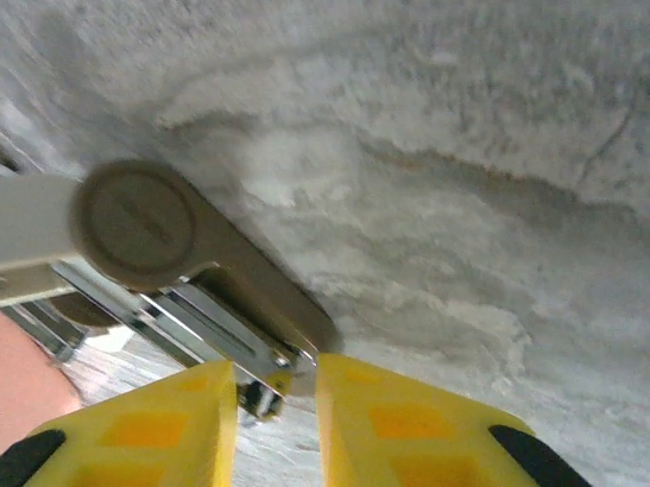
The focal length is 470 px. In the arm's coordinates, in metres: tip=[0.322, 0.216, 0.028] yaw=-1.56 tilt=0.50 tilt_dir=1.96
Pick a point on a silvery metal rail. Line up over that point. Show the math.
Silvery metal rail: pixel (204, 327)
Where the gripper would land: (278, 375)
Error right in the image ≈ -0.014 m
Error up in the image ≈ 0.012 m
Image right, in the arm's axes = (cos(yaw), sin(yaw)) = (cos(-1.56), sin(-1.56)) = (0.011, -1.000)
Image up, in the arm's axes = (-sin(yaw), cos(yaw)) = (1.000, 0.011)
Move = error right · image right + error up · image up = -0.014 · (0.011, -1.000) + 0.012 · (1.000, 0.011) = (0.012, 0.014) m
New position = tip + move = (0.322, 0.216) + (0.012, 0.014) = (0.334, 0.230) m
Length of the move = √(0.012² + 0.014²) = 0.018 m
Lined up to begin with (within 0.02 m)? 0.018 < 0.02, so yes
